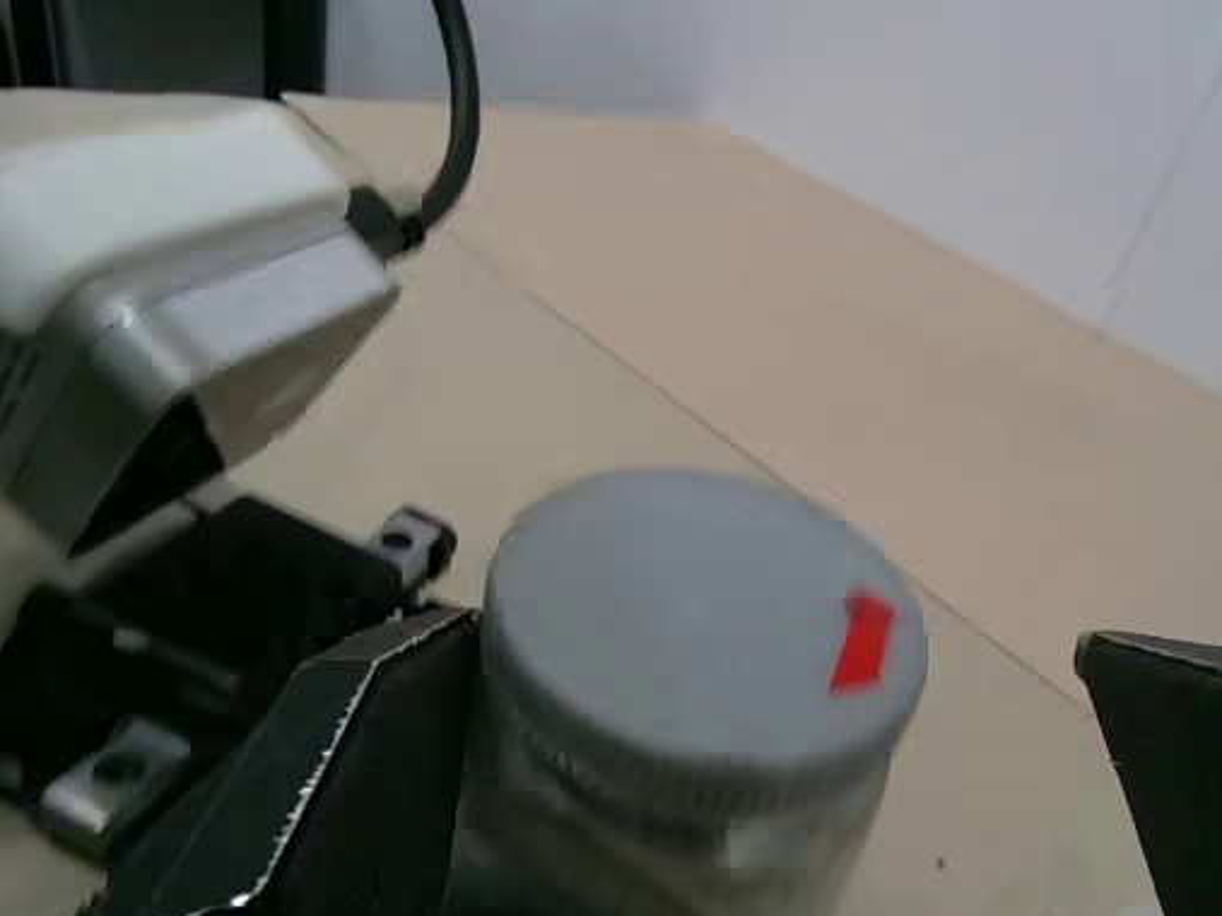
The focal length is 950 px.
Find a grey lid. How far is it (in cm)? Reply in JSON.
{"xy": [668, 632], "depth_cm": 9.4}
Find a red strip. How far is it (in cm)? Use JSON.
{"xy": [871, 613], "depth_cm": 10.2}
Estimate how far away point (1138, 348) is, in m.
0.661
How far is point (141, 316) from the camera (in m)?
0.096
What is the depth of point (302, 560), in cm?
15.9
